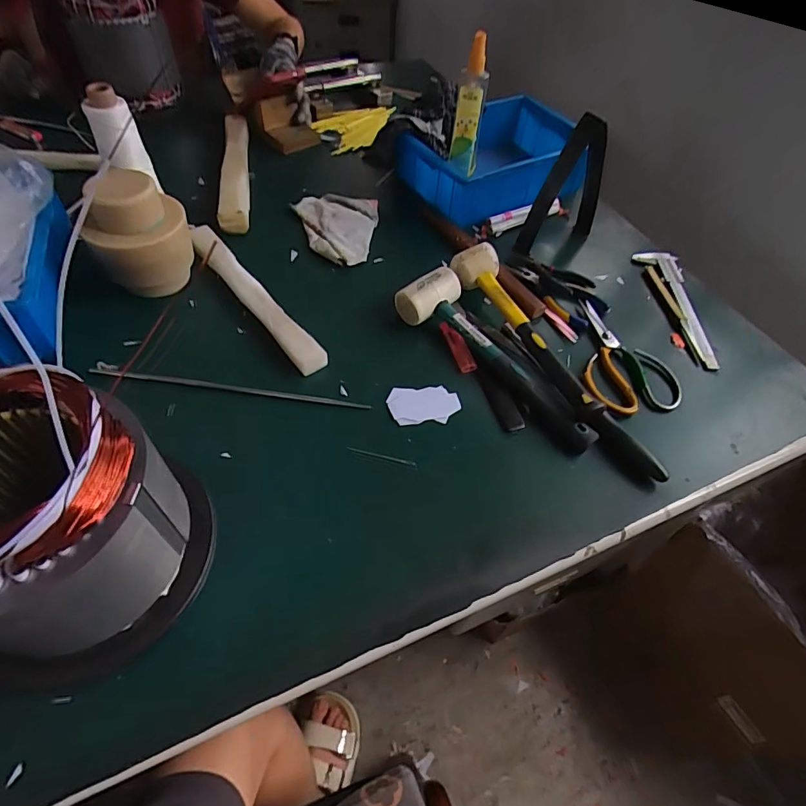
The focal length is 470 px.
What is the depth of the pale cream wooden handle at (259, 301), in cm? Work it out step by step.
Opposite edges: (190, 227), (320, 370)
True size ≈ 24.1 cm
Apparent size = √((320 - 190)² + (370 - 227)²) = 193 px
Distance = focal length · true size / apparent size = 470 · 24.1 / 193 = 58.7 cm
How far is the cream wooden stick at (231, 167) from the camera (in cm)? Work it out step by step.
Opposite edges: (238, 114), (232, 234)
True size ≈ 19.6 cm
Apparent size = √((238 - 232)² + (234 - 114)²) = 120 px
Distance = focal length · true size / apparent size = 470 · 19.6 / 120 = 76.8 cm
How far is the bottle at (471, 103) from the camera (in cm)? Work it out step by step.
Opposite edges: (482, 29), (458, 173)
True size ≈ 20.7 cm
Apparent size = √((482 - 458)² + (173 - 29)²) = 146 px
Distance = focal length · true size / apparent size = 470 · 20.7 / 146 = 66.6 cm
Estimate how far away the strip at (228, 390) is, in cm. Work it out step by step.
Opposite edges: (88, 369), (370, 408)
True size ≈ 30.9 cm
Apparent size = √((370 - 88)² + (408 - 369)²) = 285 px
Distance = focal length · true size / apparent size = 470 · 30.9 / 285 = 51.0 cm
